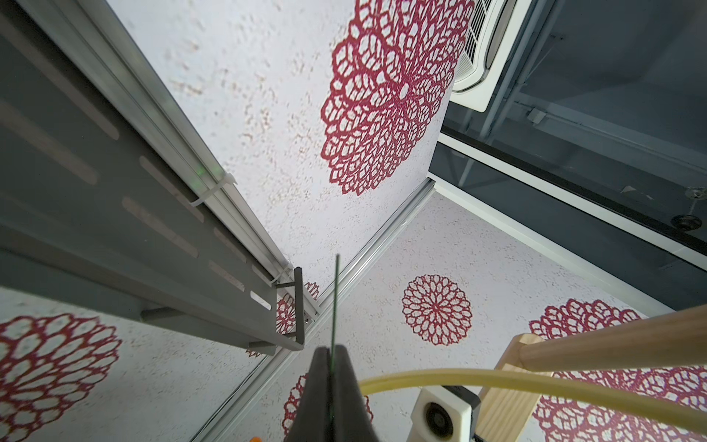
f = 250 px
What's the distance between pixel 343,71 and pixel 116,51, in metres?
About 0.229 metres
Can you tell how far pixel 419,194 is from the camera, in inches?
About 31.0 inches
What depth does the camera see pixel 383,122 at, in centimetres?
About 43.2 centimetres
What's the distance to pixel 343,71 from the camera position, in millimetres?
About 302 millimetres
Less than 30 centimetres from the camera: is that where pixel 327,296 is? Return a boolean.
False
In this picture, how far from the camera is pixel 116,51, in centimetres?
About 12.9 centimetres
